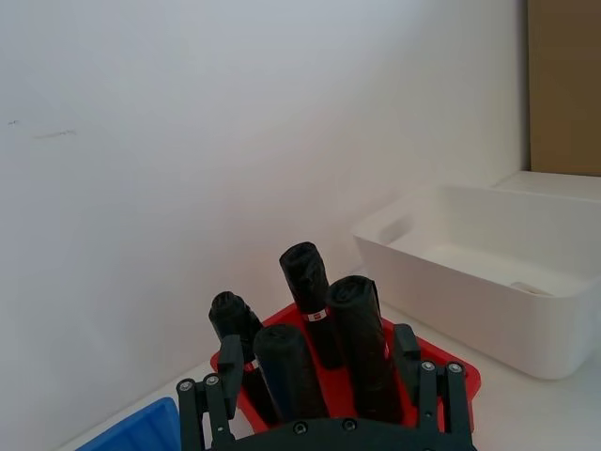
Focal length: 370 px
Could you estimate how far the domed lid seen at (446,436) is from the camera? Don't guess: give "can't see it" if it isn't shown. can't see it
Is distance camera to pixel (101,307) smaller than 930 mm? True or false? true
